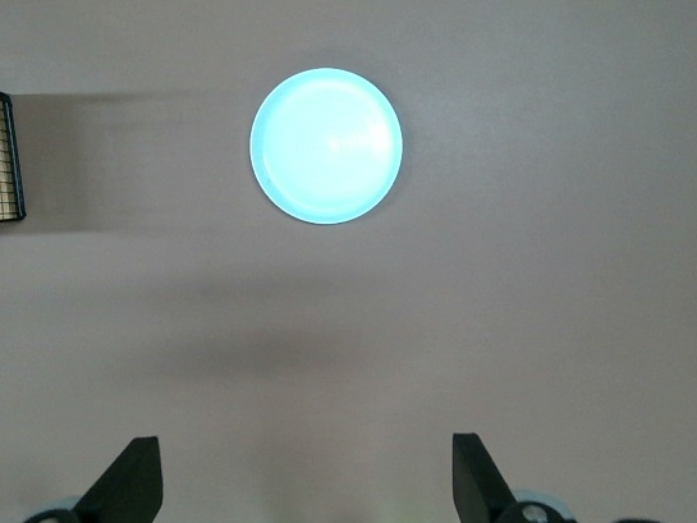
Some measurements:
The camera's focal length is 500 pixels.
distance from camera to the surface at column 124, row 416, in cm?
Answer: About 67.4 centimeters.
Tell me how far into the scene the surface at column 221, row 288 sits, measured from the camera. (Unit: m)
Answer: About 0.644 meters.
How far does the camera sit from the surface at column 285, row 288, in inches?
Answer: About 25.3 inches.
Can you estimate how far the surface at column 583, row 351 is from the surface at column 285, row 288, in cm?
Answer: About 39.8 centimeters.
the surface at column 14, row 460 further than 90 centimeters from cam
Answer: Nope.
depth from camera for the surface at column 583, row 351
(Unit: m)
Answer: About 0.649 meters.
